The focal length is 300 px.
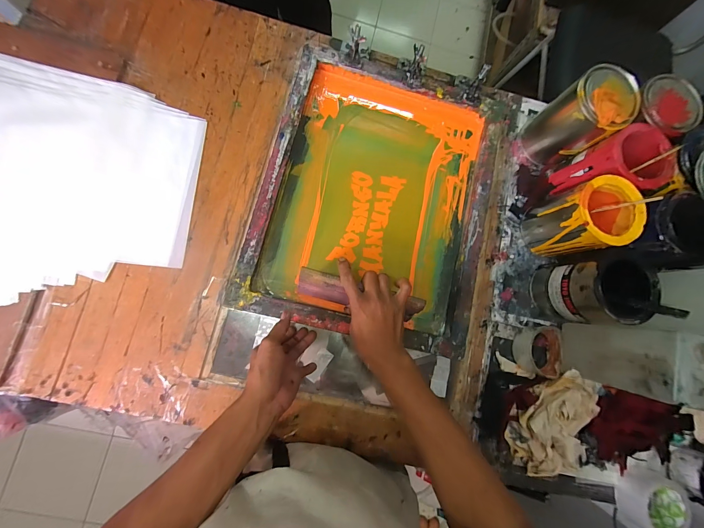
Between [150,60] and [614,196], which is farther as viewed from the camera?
[150,60]

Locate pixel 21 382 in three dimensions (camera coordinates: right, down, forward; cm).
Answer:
(-49.3, 17.7, 44.9)

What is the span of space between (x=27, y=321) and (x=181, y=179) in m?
0.316

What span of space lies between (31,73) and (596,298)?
3.145 ft

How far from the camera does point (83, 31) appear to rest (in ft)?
1.767

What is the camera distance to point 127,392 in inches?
18.60

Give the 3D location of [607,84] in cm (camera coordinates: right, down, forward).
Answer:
(40.6, -28.5, 47.8)

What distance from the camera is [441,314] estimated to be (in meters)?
0.543

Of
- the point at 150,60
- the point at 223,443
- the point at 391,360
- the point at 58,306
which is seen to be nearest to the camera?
the point at 223,443

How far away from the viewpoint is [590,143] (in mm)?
526

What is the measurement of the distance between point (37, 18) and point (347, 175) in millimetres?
603

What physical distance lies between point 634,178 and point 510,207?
0.180 m

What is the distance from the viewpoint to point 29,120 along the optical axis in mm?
480

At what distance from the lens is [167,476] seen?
0.316 m

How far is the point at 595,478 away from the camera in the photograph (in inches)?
21.53

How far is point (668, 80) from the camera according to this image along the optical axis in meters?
0.485

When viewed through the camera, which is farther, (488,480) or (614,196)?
(614,196)

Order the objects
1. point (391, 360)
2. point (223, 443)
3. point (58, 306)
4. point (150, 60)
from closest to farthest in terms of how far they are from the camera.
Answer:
point (223, 443) → point (391, 360) → point (58, 306) → point (150, 60)

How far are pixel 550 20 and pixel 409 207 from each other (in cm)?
91.0

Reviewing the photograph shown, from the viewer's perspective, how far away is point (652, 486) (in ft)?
1.706

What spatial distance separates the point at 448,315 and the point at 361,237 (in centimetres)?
21.1

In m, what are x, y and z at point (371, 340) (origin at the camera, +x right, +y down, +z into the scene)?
(0.026, 0.105, 0.409)

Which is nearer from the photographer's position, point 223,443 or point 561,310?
point 223,443
